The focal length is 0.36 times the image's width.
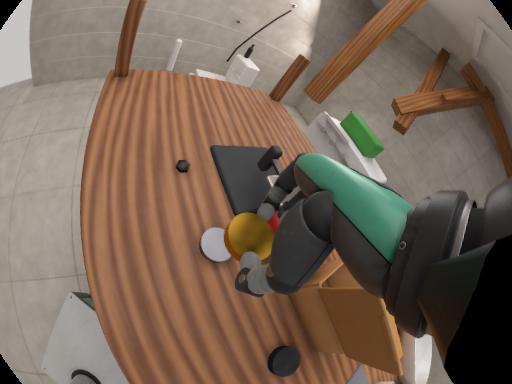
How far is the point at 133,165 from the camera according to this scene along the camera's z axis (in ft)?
1.12

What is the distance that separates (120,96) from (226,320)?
2.187 ft

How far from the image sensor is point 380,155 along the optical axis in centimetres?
226.9

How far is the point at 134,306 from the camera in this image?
21.5cm

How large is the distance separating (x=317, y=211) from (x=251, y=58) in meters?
2.75

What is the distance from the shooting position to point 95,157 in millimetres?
293

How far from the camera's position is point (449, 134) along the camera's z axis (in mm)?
1348

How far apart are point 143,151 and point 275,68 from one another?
2779 millimetres

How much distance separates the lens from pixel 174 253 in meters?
0.30

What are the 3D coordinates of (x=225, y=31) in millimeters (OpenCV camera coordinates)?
(-368, -1937, 1579)

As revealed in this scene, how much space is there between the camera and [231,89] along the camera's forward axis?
2.443 ft

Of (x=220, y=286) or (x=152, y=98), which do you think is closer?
(x=220, y=286)

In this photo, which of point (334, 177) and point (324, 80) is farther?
point (324, 80)

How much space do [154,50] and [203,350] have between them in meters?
2.50

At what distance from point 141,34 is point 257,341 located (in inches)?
99.29

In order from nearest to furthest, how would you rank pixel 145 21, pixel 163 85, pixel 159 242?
1. pixel 159 242
2. pixel 163 85
3. pixel 145 21

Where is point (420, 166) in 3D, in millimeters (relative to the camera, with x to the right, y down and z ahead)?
(2286, -354, 1789)

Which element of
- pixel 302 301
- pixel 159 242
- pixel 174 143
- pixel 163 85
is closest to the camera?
pixel 159 242

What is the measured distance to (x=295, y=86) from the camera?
2883 millimetres

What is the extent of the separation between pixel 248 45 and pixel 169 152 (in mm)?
2358

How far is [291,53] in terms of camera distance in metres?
2.18

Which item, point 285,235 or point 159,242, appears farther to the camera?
point 159,242

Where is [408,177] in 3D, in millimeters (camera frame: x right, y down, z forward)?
(2172, -207, 1957)
